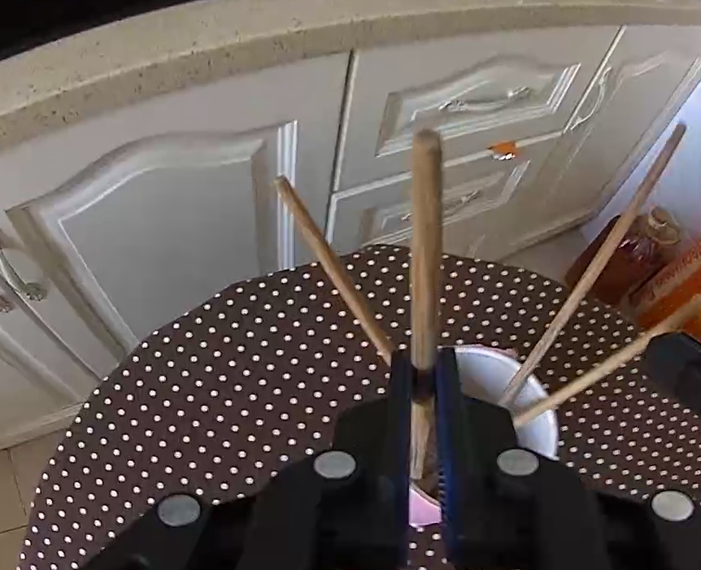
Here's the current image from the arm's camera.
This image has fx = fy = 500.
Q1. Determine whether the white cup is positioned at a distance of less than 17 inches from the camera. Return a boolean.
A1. true

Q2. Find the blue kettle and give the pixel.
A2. I don't see any blue kettle in this image.

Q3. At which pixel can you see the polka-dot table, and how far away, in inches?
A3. <218, 395>, 12.1 inches

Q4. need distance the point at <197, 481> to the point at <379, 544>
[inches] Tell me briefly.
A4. 9.7 inches

